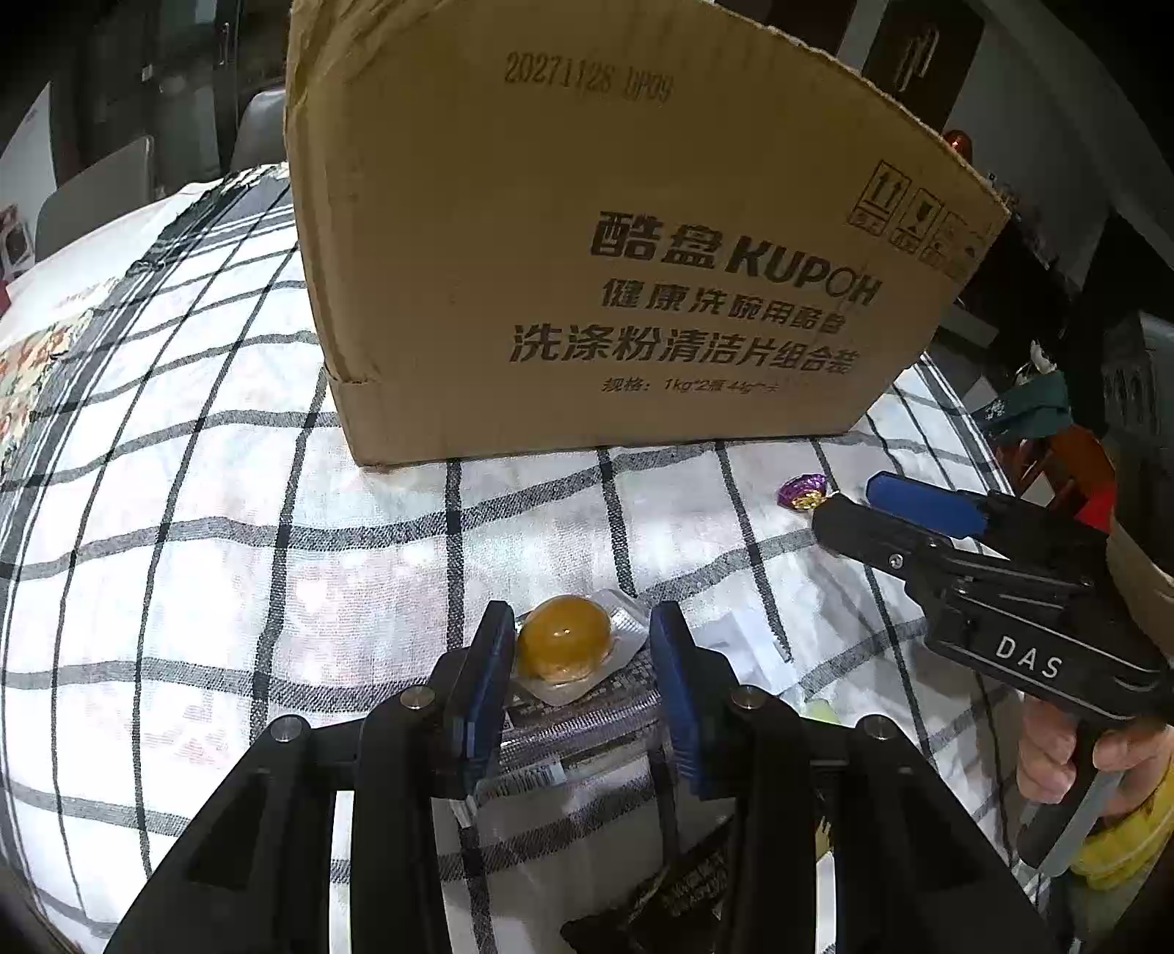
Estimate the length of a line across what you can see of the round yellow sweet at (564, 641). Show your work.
True size ~ 2.3 cm
Edge pixels: (564, 595), (564, 682)
Apparent size = 682 - 595 = 87 px
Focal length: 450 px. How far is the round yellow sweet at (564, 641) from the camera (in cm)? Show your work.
Depth = focal length * true size / apparent size = 450 * 2.3 / 87 = 11.9 cm
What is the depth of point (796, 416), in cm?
17.9
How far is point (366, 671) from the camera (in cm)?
11.2
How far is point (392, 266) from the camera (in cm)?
8.3
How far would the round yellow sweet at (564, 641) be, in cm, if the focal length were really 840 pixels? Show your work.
Depth = focal length * true size / apparent size = 840 * 2.3 / 87 = 22.2 cm
